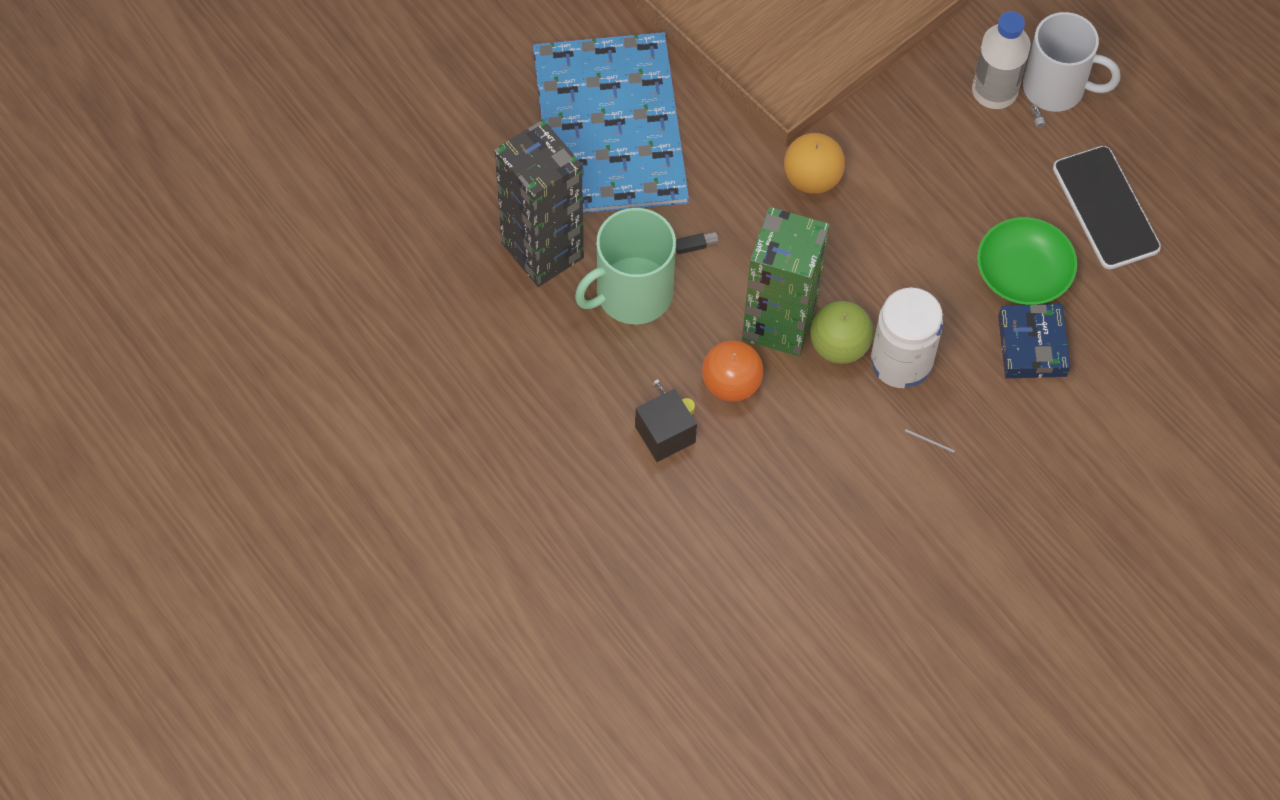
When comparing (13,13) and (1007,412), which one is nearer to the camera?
(1007,412)

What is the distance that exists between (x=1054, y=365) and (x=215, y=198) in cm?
100.7

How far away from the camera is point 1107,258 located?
3049 millimetres

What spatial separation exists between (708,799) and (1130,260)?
0.828 m

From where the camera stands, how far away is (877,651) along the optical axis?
2840 mm

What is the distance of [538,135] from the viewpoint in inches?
113.13

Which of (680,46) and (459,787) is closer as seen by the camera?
(459,787)

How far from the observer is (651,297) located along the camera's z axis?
9.717 feet

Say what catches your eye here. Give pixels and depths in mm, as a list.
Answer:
- box (784,281): 2850 mm

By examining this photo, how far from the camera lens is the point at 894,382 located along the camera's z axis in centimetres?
296.5

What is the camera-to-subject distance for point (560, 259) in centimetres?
301.2

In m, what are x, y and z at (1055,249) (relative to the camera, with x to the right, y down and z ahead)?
(0.490, -0.177, 3.051)

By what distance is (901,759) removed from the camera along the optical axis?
278.7 centimetres

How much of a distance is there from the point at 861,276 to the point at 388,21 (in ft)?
2.205

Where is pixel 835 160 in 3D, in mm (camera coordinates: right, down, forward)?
(230, -282, 3045)

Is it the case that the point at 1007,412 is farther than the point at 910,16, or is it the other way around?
the point at 910,16

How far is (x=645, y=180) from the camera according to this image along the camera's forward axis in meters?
3.084

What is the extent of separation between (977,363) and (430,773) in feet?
2.592
